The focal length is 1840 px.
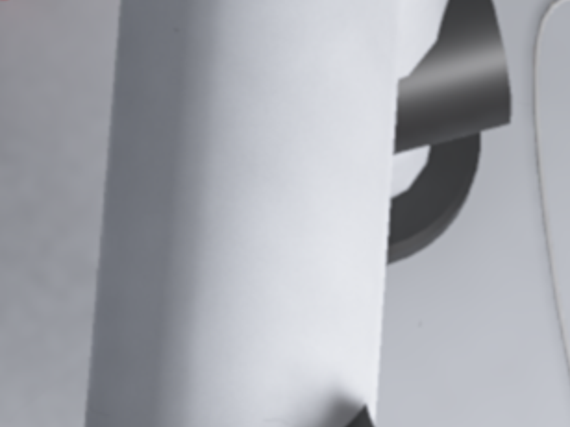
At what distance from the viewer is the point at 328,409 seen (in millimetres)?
442

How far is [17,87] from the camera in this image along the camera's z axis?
967 mm

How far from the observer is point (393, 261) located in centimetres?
93.3

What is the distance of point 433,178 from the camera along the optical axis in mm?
915

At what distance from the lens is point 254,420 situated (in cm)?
43.2

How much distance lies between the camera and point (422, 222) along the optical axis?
35.86 inches

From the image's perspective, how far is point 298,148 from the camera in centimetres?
44.1

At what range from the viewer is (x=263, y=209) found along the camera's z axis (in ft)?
1.435
